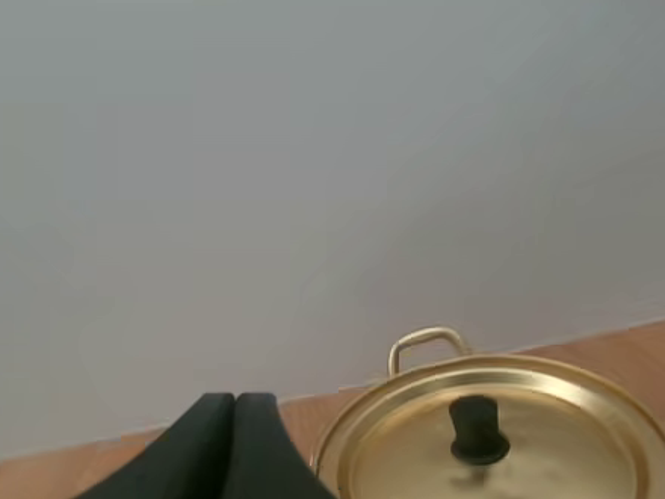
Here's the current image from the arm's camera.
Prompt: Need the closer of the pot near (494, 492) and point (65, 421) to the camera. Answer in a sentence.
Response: Comparing the pot near (494, 492) with point (65, 421), the nearer to the camera is the pot near (494, 492).

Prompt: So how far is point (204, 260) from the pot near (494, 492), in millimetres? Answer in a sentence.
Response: The estimated distance from the pot near (494, 492) to point (204, 260) is 275 mm.

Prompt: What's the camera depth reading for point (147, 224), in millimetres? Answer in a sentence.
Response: The depth at point (147, 224) is 438 mm.

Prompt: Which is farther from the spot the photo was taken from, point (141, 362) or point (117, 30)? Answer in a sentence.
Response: Of point (141, 362) and point (117, 30), the more distant from the viewpoint is point (141, 362).

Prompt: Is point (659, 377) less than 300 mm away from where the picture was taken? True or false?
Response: false

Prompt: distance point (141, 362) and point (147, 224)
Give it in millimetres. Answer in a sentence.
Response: Point (141, 362) and point (147, 224) sit about 122 mm from each other.

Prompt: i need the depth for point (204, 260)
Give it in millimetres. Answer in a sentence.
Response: The range from the camera to point (204, 260) is 452 mm.

